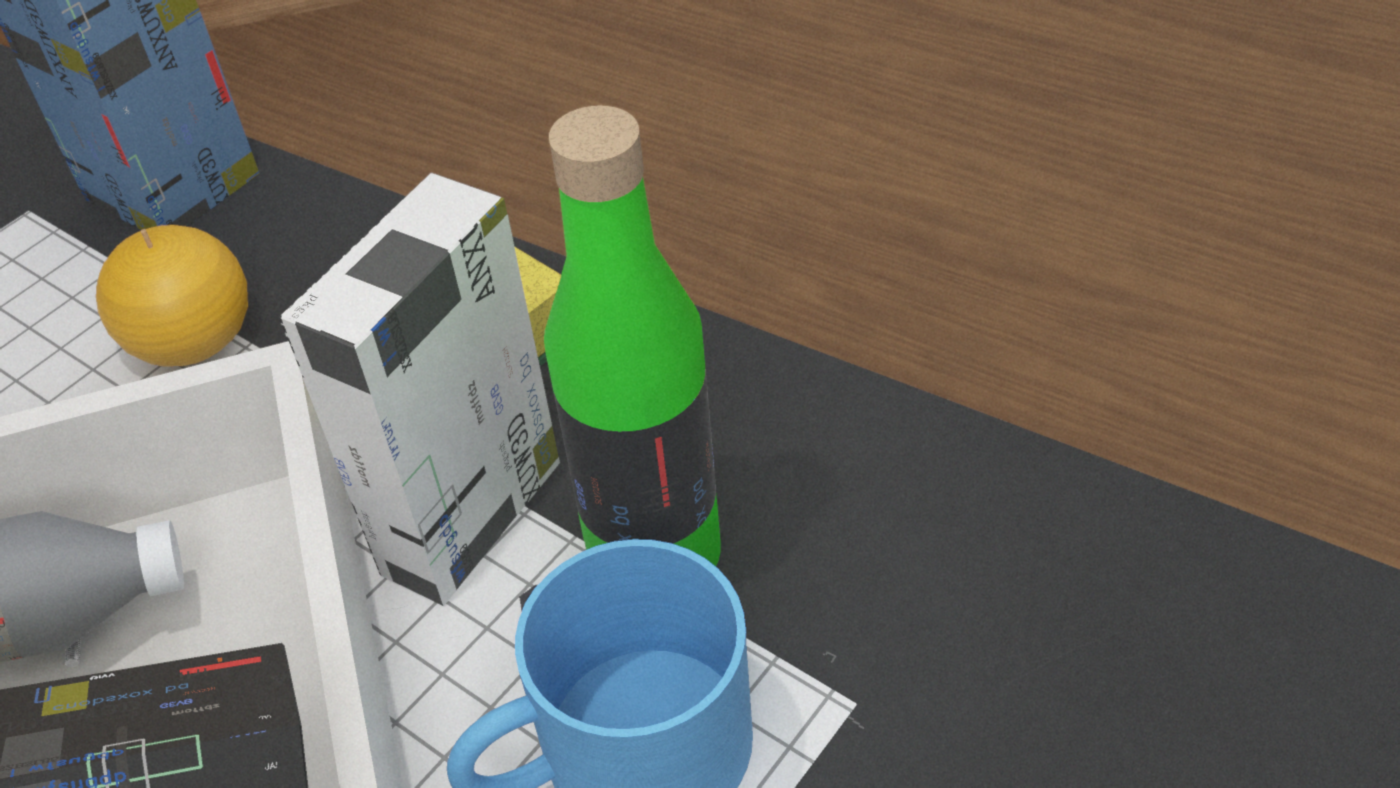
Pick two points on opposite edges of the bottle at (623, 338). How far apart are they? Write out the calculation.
Real size ≈ 5.8 cm
Opposite edges: (545, 346), (701, 331)
Apparent size = sqrt((701 - 545)^2 + (346 - 331)^2) = 157 px
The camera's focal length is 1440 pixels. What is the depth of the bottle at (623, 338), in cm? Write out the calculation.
Depth = focal length * real size / apparent size = 1440 * 5.8 / 157 = 53.2 cm
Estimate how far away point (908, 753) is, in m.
0.570
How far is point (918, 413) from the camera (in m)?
0.690
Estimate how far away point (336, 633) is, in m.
0.534
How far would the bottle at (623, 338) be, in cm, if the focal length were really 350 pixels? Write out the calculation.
Depth = focal length * real size / apparent size = 350 * 5.8 / 157 = 12.9 cm
